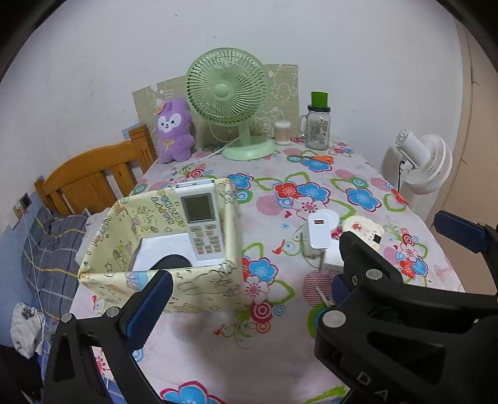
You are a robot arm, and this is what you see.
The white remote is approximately 0.041 metres in width.
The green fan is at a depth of 0.361 metres.
